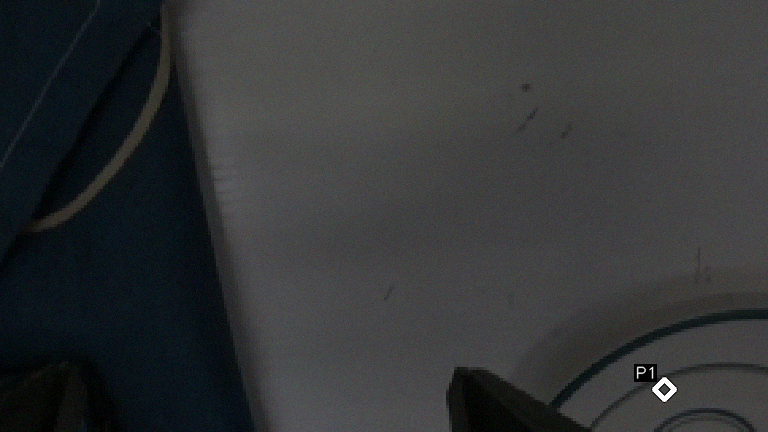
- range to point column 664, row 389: 26 cm
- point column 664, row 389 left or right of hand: right
